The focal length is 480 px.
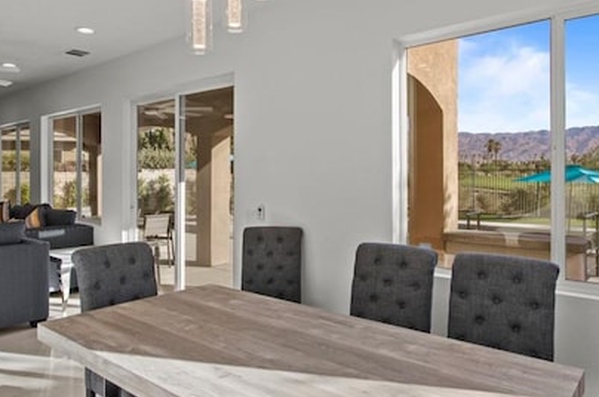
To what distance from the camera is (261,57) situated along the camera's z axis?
3.77 m

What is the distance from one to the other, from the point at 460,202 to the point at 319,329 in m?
1.53

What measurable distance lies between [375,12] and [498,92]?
0.91 meters

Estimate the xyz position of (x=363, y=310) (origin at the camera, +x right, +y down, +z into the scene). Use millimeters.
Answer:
(320, 558, 2489)

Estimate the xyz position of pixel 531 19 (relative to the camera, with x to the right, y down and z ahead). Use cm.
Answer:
(127, -98, 265)

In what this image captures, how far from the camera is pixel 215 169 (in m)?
4.66

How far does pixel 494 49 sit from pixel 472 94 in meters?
0.28

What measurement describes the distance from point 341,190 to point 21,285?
2.89 metres

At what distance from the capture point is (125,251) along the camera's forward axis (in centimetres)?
258

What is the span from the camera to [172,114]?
4.90m

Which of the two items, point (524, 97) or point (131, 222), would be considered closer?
point (524, 97)

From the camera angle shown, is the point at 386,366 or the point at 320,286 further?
the point at 320,286

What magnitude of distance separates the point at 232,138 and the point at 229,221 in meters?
0.80

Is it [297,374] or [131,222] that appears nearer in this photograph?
[297,374]

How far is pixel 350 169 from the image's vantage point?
324 cm

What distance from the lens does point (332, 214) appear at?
132 inches

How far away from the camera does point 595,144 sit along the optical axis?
2.53m

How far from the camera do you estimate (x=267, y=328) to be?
76.8 inches

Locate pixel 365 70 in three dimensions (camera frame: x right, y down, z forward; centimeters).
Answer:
(43, -85, 313)

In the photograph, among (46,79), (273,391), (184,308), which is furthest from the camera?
(46,79)

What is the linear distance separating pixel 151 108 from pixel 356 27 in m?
2.87

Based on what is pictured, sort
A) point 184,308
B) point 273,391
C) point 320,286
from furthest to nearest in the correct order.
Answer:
point 320,286
point 184,308
point 273,391

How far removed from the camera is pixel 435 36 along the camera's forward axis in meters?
2.96
